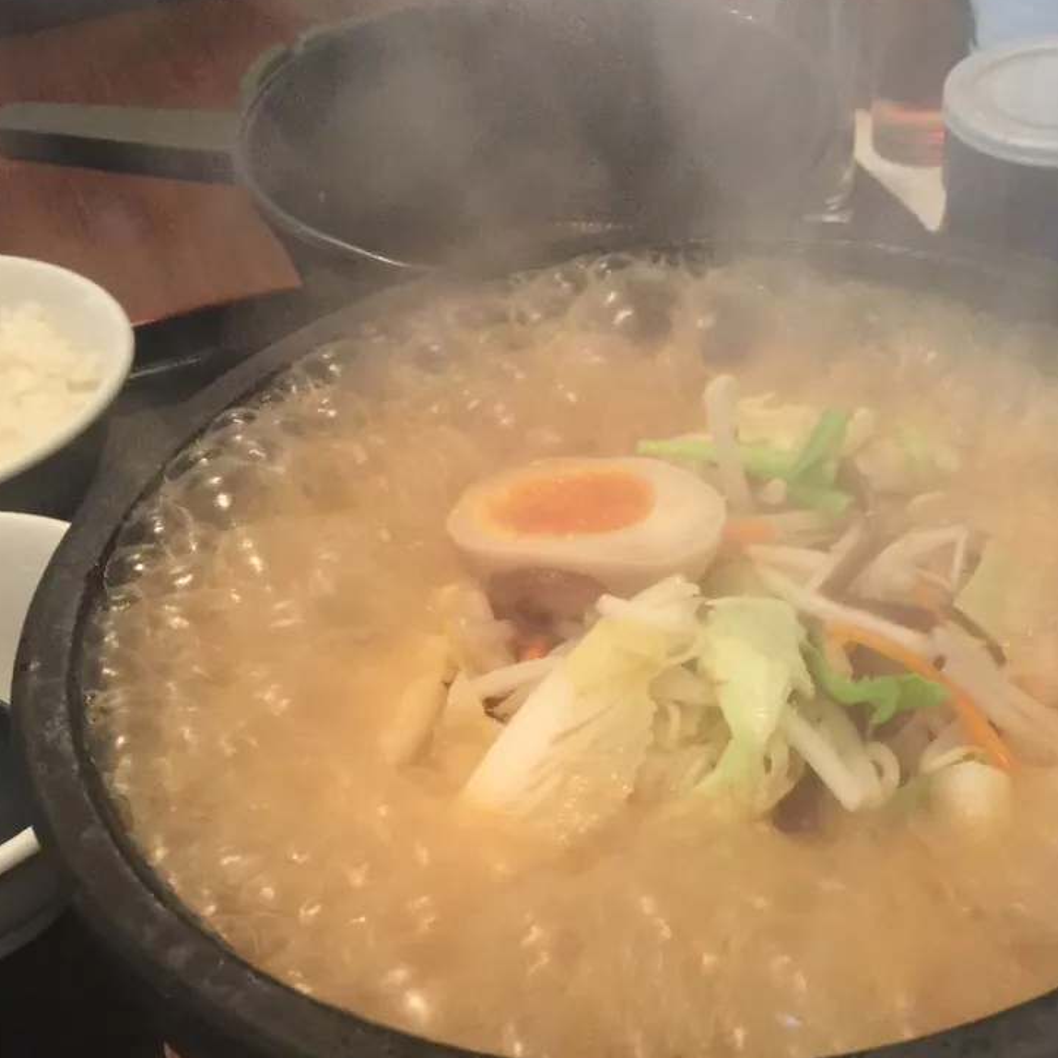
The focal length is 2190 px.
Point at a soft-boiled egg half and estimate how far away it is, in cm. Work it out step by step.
Location: (592, 522)
Endpoints: (449, 522), (724, 522)
Size in pixels = 724 - 449 = 275 px
Actual size ≈ 5.6 cm
Distance = focal length * actual size / size in pixels = 2190 * 5.6 / 275 = 44.6 cm
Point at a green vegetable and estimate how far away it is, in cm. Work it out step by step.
Location: (778, 462)
Endpoints: (638, 446), (838, 468)
Size in pixels = sqrt((838 - 638)^2 + (468 - 446)^2) = 201 px
Actual size ≈ 4.3 cm
Distance = focal length * actual size / size in pixels = 2190 * 4.3 / 201 = 46.9 cm
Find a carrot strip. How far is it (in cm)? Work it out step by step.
Location: (938, 676)
Endpoints: (833, 622), (1010, 753)
Size in pixels = sqrt((1010 - 833)^2 + (753 - 622)^2) = 220 px
Actual size ≈ 4.2 cm
Distance = focal length * actual size / size in pixels = 2190 * 4.2 / 220 = 41.8 cm
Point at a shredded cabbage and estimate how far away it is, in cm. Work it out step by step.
Location: (591, 715)
Endpoints: (518, 812), (690, 583)
Size in pixels = sqrt((690 - 518)^2 + (812 - 583)^2) = 286 px
Actual size ≈ 5.3 cm
Distance = focal length * actual size / size in pixels = 2190 * 5.3 / 286 = 40.6 cm
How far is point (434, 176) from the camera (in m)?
0.648
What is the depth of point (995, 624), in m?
0.431
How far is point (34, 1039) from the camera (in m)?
0.514
